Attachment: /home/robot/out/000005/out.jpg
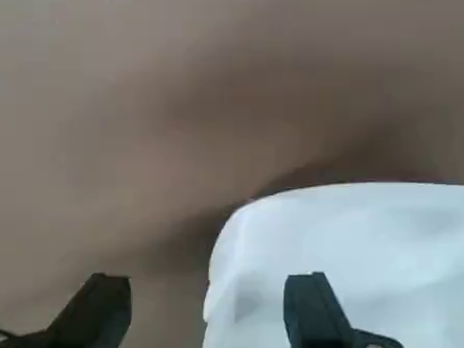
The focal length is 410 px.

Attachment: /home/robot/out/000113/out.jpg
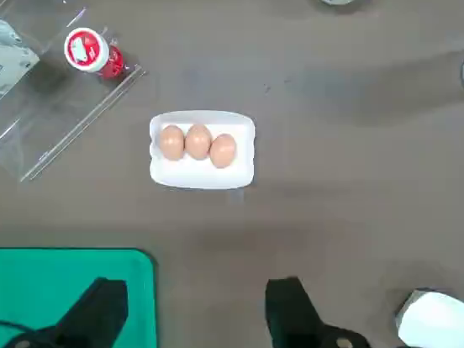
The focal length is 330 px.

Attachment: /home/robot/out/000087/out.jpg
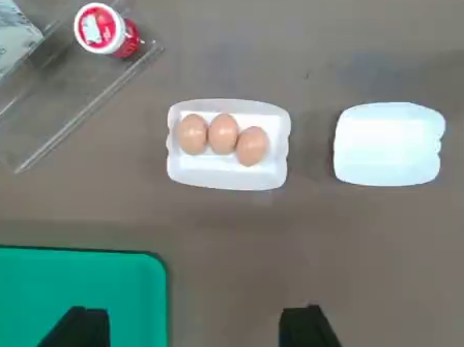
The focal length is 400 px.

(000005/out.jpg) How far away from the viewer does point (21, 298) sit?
7.6 inches
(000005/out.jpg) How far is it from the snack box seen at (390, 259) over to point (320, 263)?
1.2 inches
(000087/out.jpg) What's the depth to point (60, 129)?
23.4 inches
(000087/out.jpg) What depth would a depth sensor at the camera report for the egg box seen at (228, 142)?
22.1 inches
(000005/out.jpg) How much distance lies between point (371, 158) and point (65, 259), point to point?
5.8 inches
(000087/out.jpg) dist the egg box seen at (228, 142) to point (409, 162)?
10.4 inches
